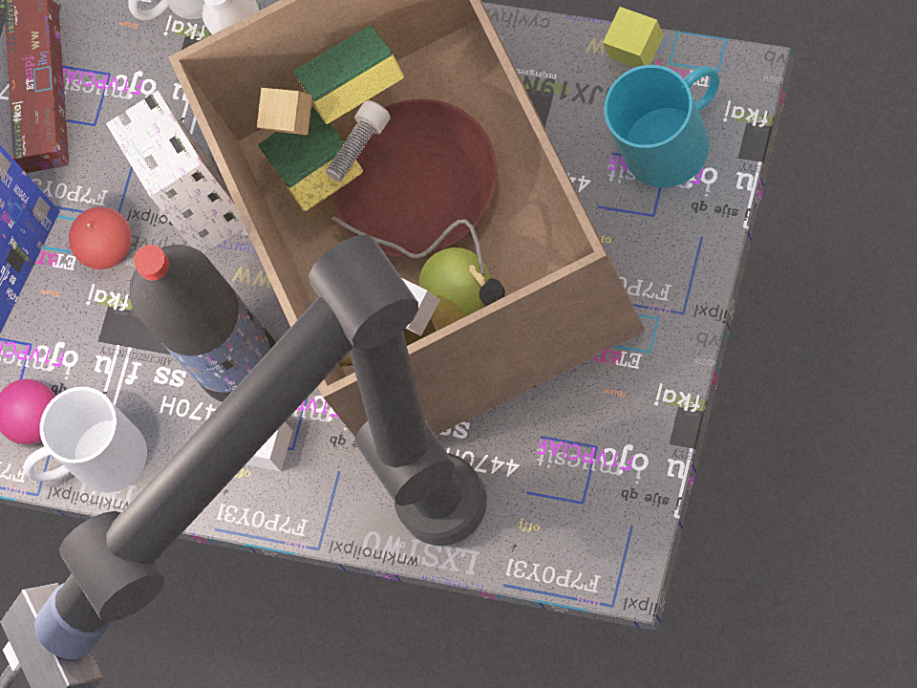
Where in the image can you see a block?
[632, 38]

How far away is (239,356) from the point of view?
3.697 meters

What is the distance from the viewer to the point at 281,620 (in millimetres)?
4503

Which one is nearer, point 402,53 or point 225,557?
point 402,53

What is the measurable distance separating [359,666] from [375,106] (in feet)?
3.167

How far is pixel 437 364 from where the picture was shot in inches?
141.14

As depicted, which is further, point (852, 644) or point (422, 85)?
point (852, 644)

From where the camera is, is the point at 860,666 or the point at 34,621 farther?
the point at 860,666

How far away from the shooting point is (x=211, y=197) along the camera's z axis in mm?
3766

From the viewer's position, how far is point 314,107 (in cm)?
375.4

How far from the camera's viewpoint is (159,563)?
4561 mm

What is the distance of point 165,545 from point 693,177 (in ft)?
2.486

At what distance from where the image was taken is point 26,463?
3.734 meters

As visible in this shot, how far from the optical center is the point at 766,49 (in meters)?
3.796

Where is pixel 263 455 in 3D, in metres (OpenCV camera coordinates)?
(-0.195, 0.111, 3.725)

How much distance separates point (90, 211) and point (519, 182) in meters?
0.443

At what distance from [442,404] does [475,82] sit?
37.4 centimetres

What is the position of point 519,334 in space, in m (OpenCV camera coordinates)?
(0.059, -0.009, 3.604)
